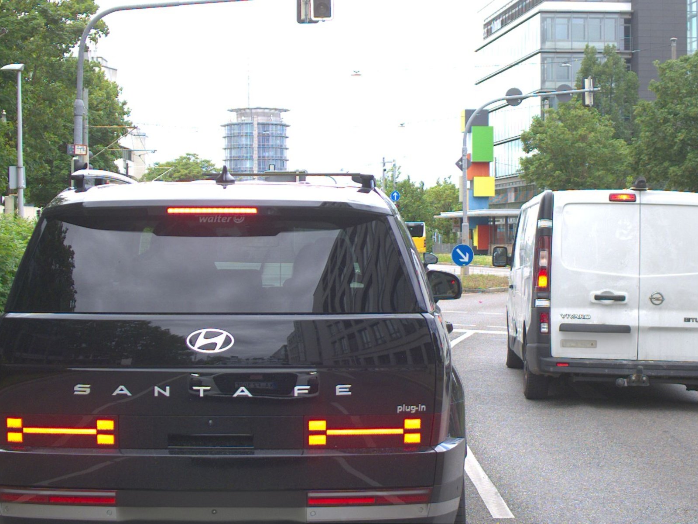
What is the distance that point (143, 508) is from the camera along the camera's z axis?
204 inches

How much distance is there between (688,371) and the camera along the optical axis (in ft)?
42.3

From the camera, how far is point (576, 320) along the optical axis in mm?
13058

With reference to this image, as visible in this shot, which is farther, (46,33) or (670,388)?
(46,33)

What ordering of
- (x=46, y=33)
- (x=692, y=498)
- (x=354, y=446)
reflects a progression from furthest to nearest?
(x=46, y=33), (x=692, y=498), (x=354, y=446)

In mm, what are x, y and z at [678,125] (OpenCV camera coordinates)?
(14476, -5966, 65892)

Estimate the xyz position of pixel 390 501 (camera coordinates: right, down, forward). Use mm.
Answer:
(144, 826, 5190)

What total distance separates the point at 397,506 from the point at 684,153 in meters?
63.6

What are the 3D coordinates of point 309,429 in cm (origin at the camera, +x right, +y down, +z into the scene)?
(-14, 57, 514)

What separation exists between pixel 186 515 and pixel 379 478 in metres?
0.68

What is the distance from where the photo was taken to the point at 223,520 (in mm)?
5183

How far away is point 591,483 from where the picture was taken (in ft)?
30.8

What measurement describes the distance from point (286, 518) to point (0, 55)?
42.9 meters

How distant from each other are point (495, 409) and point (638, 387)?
1.25 m

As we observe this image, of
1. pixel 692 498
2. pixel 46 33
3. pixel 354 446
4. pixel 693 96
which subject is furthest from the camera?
pixel 693 96

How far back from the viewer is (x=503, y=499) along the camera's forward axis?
342 inches

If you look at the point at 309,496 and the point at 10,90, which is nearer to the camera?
the point at 309,496

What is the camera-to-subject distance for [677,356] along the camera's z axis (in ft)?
42.6

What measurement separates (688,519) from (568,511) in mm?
704

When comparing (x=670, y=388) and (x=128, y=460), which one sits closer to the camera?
(x=128, y=460)

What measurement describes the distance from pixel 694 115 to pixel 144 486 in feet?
206

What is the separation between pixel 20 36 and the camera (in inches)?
1850

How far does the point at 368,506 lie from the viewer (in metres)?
5.16
